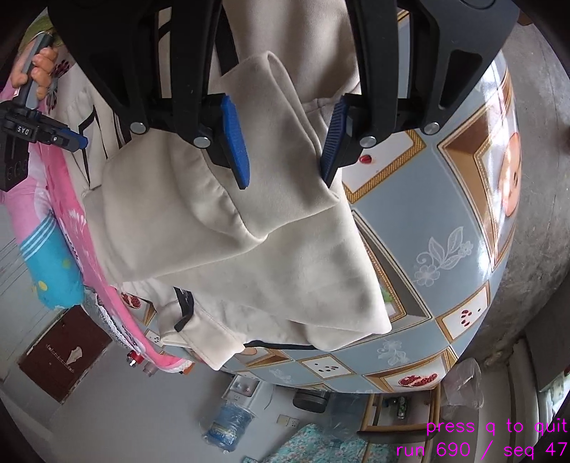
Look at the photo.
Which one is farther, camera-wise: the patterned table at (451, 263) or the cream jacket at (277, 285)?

cream jacket

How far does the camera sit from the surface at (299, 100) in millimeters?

116

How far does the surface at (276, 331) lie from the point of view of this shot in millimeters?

241

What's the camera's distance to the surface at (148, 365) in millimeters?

897

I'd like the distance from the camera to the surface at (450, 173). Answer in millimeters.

106

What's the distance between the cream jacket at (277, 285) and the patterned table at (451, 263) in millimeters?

151

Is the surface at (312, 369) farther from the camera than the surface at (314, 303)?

yes

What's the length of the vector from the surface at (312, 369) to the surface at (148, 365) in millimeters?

1139

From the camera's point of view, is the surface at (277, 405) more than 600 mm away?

yes

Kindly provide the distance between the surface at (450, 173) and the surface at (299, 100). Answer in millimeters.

107

